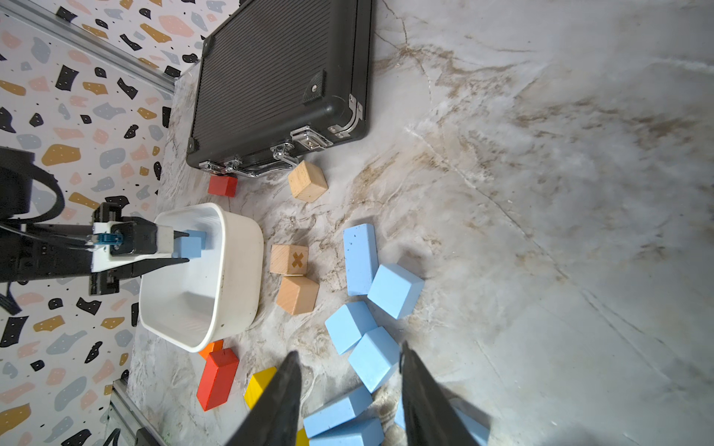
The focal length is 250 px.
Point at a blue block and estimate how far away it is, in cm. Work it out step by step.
Pixel: (360, 245)
Edges: (345, 260), (377, 258)
Size in pixels = sqrt((377 - 345)^2 + (260 - 258)^2) = 32 px
True size: about 3.1 cm
Depth = focal length * true size / size in pixels = 250 * 3.1 / 32 = 24.2 cm
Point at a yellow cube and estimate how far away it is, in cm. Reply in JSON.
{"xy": [259, 378], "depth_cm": 27.4}
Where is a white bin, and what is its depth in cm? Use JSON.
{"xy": [199, 296], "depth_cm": 41.7}
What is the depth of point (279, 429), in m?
0.07
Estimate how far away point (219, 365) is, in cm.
31.8
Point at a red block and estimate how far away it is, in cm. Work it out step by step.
Pixel: (221, 361)
Edges: (202, 375), (231, 384)
Size in pixels = sqrt((231 - 202)^2 + (384 - 375)^2) = 30 px
True size: about 3.8 cm
Depth = focal length * true size / size in pixels = 250 * 3.8 / 30 = 31.7 cm
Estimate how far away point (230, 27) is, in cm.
35.8
